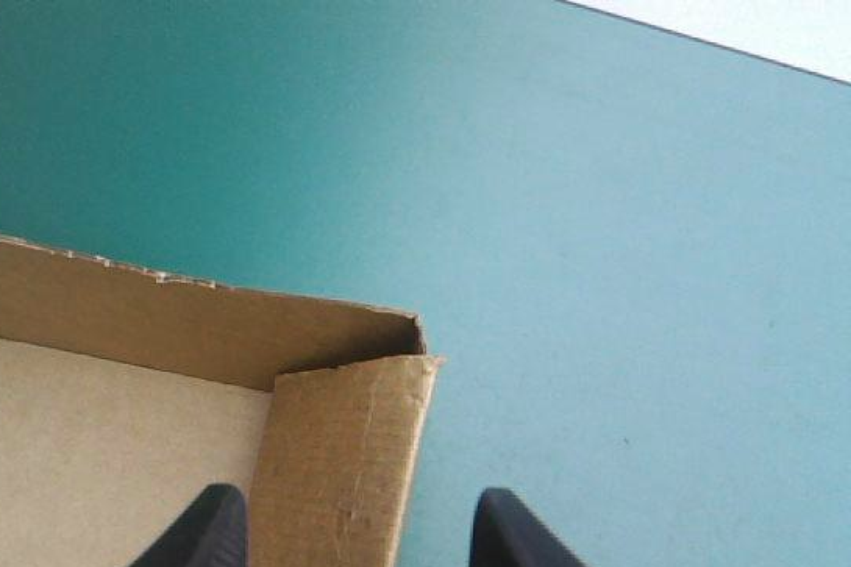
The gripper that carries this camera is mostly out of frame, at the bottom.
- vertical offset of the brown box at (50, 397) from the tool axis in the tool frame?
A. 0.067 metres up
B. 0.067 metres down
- B
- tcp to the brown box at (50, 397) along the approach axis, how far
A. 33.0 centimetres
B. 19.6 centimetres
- B
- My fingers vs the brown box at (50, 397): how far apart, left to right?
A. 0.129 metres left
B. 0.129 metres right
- A
